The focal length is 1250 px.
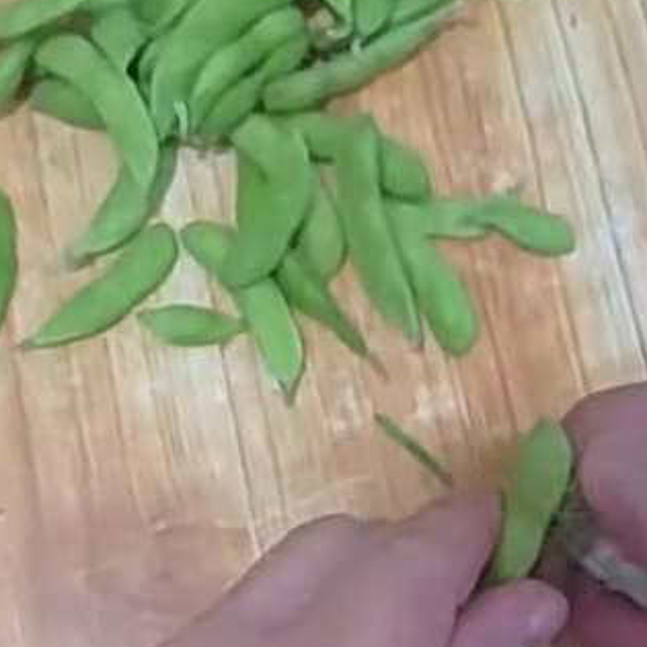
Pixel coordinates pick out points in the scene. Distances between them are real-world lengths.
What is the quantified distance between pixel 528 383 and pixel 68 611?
0.418 ft

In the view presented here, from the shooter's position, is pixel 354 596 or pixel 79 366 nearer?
pixel 354 596

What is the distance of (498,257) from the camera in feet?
1.068

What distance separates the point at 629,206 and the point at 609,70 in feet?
0.126

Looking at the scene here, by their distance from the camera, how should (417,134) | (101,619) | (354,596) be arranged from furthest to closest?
1. (417,134)
2. (101,619)
3. (354,596)

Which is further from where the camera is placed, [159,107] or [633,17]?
[633,17]

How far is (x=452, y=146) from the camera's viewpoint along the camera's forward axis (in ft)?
1.101

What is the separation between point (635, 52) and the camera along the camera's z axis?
0.347 metres

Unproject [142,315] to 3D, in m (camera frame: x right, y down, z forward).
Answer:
(-0.045, -0.002, 0.313)

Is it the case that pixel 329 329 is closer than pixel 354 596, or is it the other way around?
pixel 354 596

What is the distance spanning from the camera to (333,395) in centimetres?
31.4

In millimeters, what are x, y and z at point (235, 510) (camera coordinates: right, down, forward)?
(-22, 46, 305)

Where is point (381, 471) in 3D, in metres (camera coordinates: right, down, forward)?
(0.014, 0.037, 0.309)

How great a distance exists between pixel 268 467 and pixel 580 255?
0.097 meters

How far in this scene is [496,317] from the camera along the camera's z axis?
322 millimetres

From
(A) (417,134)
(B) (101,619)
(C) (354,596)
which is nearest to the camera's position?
(C) (354,596)

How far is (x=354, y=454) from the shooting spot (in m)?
0.310

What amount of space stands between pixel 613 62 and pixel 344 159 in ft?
0.267

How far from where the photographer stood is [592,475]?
21.4 centimetres

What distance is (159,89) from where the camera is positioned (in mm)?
315

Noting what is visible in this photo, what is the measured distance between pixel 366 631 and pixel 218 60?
17.2 centimetres

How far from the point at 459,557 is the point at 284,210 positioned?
125mm

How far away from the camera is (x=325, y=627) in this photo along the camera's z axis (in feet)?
0.619
